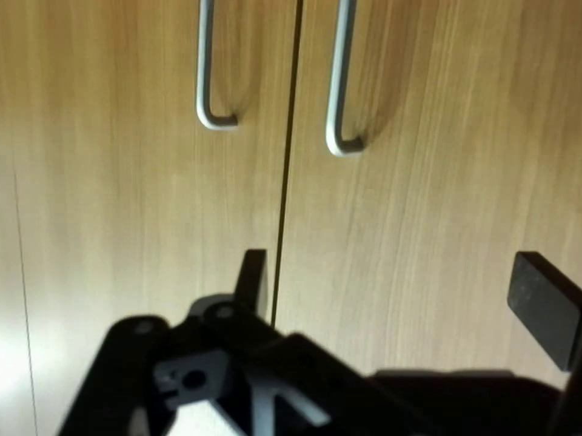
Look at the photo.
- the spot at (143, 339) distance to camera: 102 mm.
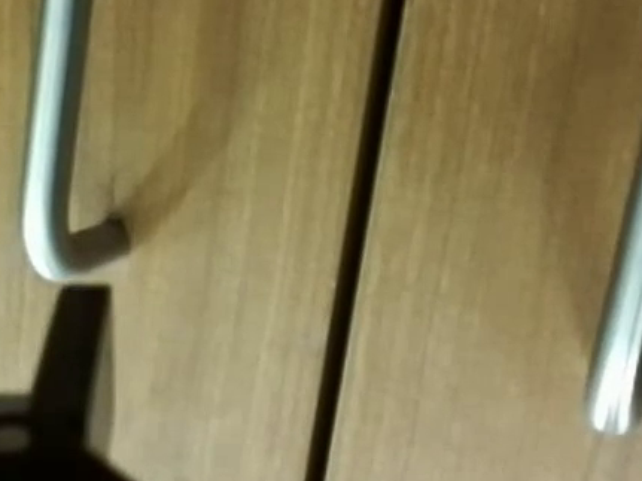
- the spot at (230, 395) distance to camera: 238 mm.
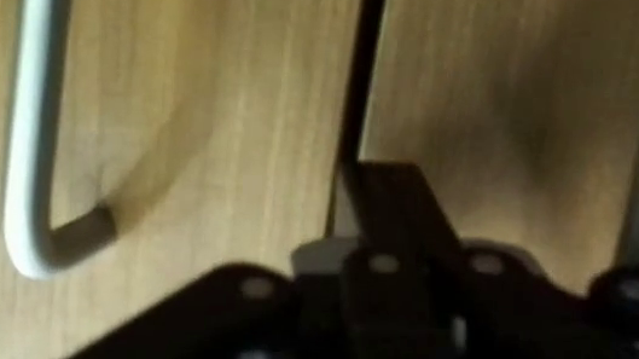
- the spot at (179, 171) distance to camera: 193 mm.
